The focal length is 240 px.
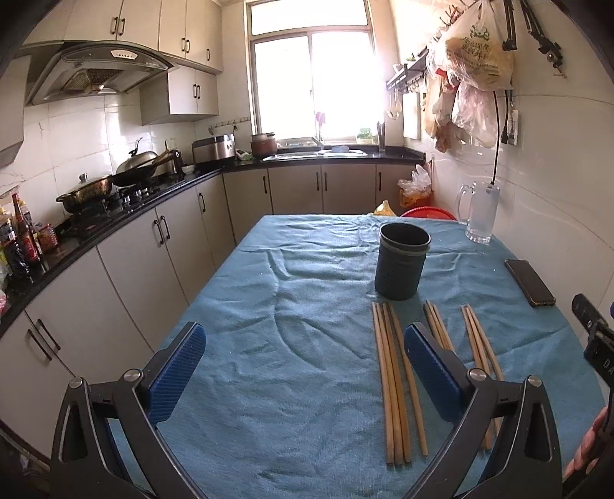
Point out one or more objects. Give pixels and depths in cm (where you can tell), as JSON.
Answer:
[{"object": "blue tablecloth", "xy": [288, 307], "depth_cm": 35.5}, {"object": "dark round utensil holder", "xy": [401, 261], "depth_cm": 31.8}, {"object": "clear glass mug", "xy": [482, 215]}, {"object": "black phone", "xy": [530, 282]}]

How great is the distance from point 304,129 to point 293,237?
1.777 m

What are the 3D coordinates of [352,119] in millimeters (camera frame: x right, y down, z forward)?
(423, -1214, 1827)

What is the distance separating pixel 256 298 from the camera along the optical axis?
1.237 feet

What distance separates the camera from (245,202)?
1686 millimetres

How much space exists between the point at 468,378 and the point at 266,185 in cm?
166.7

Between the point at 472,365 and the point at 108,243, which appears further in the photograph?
the point at 108,243

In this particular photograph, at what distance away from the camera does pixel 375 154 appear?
1.566m

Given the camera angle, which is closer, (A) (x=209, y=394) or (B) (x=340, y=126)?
(A) (x=209, y=394)

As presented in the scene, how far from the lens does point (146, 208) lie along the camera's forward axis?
887 millimetres

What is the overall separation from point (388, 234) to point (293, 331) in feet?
0.683

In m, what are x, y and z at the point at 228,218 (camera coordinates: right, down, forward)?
(-0.592, -0.286, 1.738)

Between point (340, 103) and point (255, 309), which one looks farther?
point (340, 103)

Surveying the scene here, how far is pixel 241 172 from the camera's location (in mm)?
1573

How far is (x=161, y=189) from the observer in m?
1.165

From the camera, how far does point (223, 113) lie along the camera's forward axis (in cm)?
183.3

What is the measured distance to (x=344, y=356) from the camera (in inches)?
10.68

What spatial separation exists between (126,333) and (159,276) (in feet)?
1.119
